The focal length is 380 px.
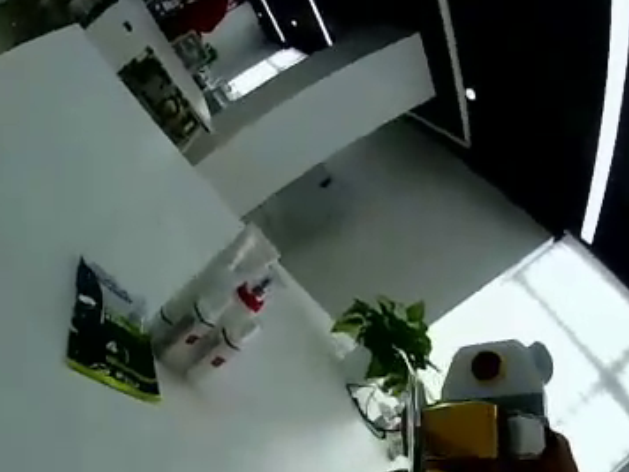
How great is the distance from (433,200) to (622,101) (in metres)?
2.06

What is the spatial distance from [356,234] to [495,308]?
1.40 m

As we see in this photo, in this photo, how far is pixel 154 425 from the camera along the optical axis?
1.018 ft

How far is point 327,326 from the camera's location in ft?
5.32

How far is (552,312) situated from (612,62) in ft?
6.20

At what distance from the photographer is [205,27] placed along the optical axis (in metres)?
3.52

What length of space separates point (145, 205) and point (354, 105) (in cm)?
263.0

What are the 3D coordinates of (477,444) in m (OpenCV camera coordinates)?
(0.065, 0.087, 0.127)

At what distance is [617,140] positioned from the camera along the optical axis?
1.53 m

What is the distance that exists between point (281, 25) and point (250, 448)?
658.7 cm

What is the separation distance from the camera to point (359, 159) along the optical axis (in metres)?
3.93

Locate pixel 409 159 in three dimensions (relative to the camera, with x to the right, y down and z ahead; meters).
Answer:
(0.936, -0.797, 3.715)

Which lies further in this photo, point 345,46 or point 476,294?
point 345,46

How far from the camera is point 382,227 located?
10.921 feet

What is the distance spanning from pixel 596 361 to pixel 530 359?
104.41 inches

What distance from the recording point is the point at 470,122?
129.84 inches

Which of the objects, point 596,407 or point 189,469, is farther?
point 596,407

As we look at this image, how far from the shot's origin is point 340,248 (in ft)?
11.02

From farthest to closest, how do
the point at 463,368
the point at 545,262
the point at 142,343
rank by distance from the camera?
the point at 545,262 > the point at 142,343 > the point at 463,368

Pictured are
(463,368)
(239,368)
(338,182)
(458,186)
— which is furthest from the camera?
(338,182)

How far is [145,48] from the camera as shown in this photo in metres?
1.93

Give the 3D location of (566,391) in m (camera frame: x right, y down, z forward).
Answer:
(1.702, 1.045, 1.970)

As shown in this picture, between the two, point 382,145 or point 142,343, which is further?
point 382,145
